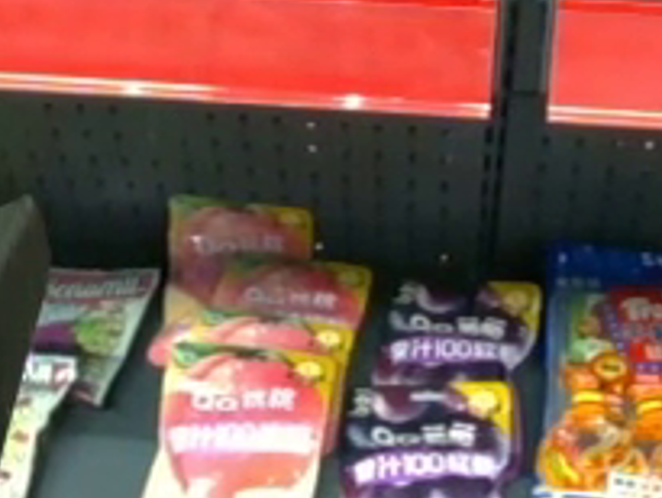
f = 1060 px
* **estimated depth of the snack packets at <434, 434>:** 68.4 centimeters
* **estimated depth of the point at <489, 4>:** 34.1 centimeters
* **estimated depth of the point at <169, 357>:** 72.7 centimeters
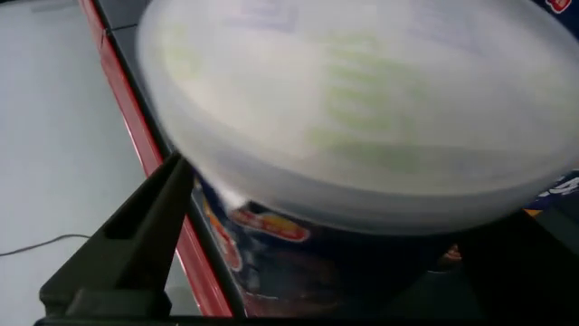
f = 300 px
* **estimated depth of the point at <59, 190>:** 120.0 centimeters
* **estimated depth of the point at <194, 245>:** 24.0 centimeters
* **estimated depth of the point at <460, 293>:** 22.2 centimeters
